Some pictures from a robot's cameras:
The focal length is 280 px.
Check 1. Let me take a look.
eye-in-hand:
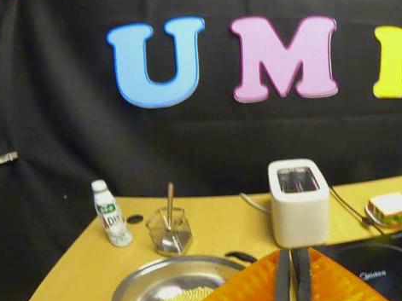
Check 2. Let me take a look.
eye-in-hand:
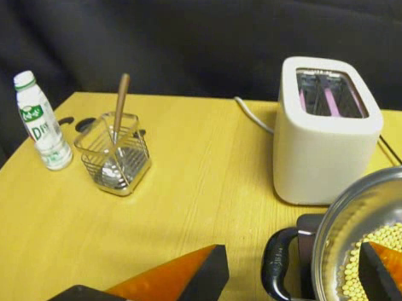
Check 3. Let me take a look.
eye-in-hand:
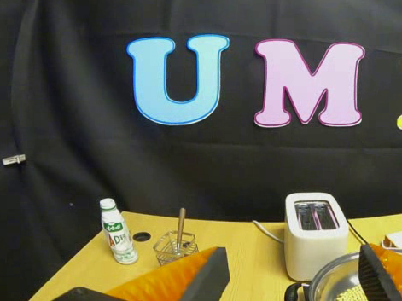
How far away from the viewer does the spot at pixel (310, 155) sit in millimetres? 867 mm from the camera.
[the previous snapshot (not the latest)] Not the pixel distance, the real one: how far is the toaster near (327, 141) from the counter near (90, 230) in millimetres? Straight line: 368 mm.
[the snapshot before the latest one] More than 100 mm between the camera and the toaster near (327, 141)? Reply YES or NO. YES
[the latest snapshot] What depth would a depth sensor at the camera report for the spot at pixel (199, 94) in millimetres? It's roughly 874 mm from the lens.
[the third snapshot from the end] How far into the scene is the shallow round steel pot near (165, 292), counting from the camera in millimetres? The depth is 475 mm.
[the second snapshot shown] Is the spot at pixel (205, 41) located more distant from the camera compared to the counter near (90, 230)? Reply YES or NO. YES
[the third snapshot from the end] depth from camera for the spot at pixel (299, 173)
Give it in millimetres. Approximately 679 mm.
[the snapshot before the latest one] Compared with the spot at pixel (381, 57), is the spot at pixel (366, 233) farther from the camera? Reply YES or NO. NO
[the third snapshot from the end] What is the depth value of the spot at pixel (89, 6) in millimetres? Somewhere near 845 mm.
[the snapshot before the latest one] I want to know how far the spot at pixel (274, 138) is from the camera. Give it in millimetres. About 429 mm from the camera.
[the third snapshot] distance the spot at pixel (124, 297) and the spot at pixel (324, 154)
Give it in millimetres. Around 887 mm.
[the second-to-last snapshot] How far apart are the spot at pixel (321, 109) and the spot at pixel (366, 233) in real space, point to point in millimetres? Around 197 mm.
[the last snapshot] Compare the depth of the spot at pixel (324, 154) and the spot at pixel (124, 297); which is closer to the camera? Should be the spot at pixel (124, 297).
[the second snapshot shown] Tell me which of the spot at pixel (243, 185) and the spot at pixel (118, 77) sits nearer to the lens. The spot at pixel (243, 185) is nearer.
